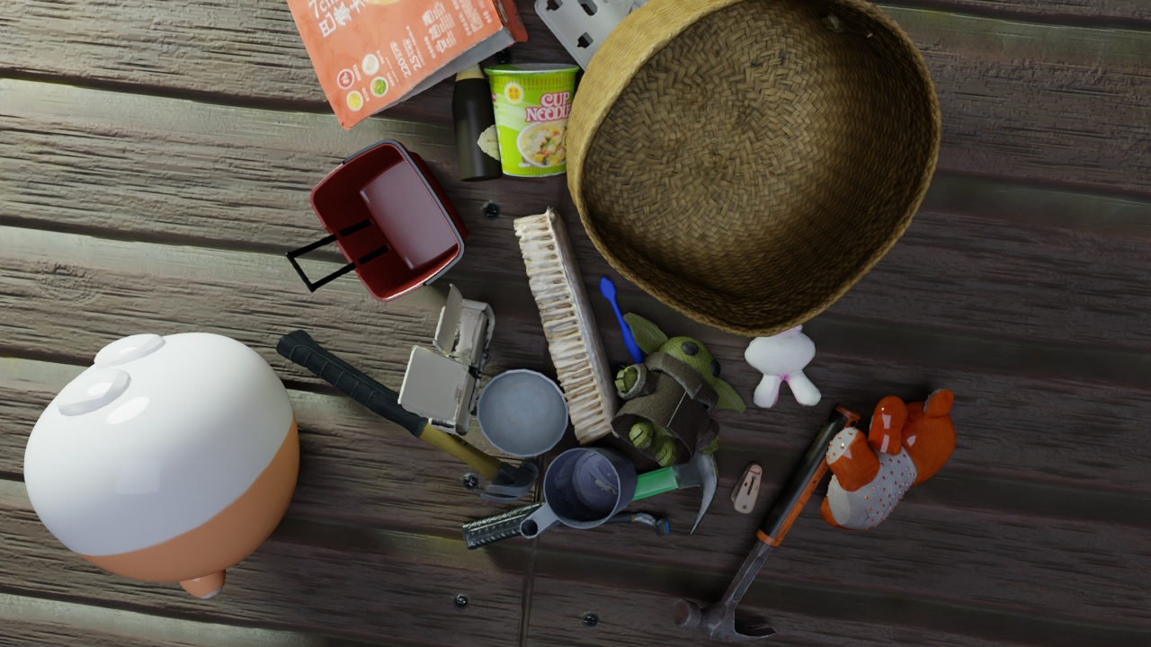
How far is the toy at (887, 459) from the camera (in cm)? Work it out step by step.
Edge pixels: (820, 513), (952, 393)
Physical size across the view ≈ 19.5 cm
Size in the image = √((952 − 820)² + (513 − 393)²) = 178 px
Focal length ≈ 830 px
Distance = focal length × physical size ÷ size in the image = 830 × 19.5 ÷ 178 = 90.9 cm
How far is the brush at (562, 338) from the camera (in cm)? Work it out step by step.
Edge pixels: (533, 215), (601, 438)
Physical size across the view ≈ 25.8 cm
Size in the image = √((601 − 533)² + (438 − 215)²) = 233 px
Distance = focal length × physical size ÷ size in the image = 830 × 25.8 ÷ 233 = 91.9 cm
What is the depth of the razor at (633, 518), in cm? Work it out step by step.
Edge pixels: (606, 520), (669, 532)
Physical size across the view ≈ 7.7 cm
Size in the image = √((669 − 606)² + (532 − 520)²) = 64 px
Distance = focal length × physical size ÷ size in the image = 830 × 7.7 ÷ 64 = 99.9 cm
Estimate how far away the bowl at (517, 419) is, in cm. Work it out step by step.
Edge pixels: (476, 413), (568, 414)
Physical size across the view ≈ 10.7 cm
Size in the image = √((568 − 476)² + (414 − 413)²) = 92 px
Distance = focal length × physical size ÷ size in the image = 830 × 10.7 ÷ 92 = 96.5 cm
